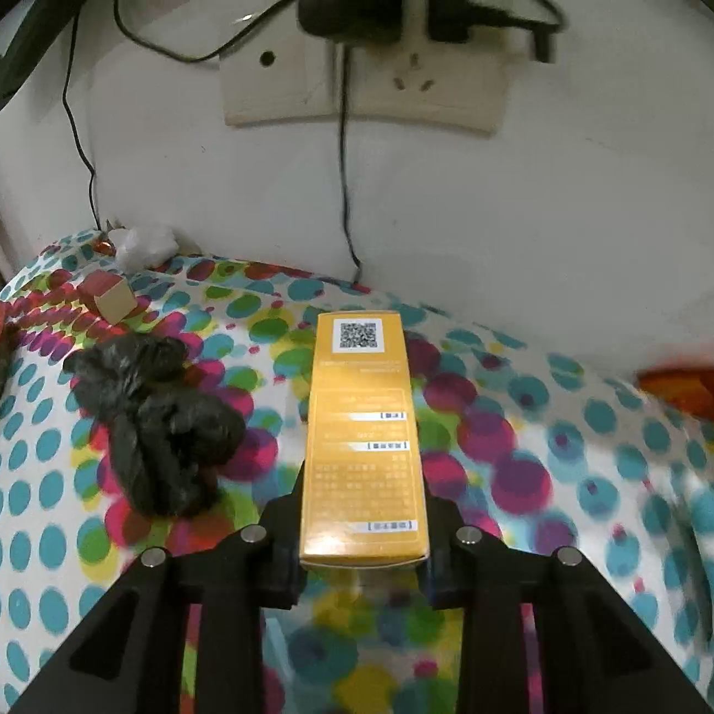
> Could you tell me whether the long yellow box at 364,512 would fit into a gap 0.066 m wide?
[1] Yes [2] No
[1]
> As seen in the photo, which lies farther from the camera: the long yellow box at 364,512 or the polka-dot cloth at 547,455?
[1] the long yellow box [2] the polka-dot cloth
[2]
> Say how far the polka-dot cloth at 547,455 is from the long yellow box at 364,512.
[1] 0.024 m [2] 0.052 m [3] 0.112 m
[3]
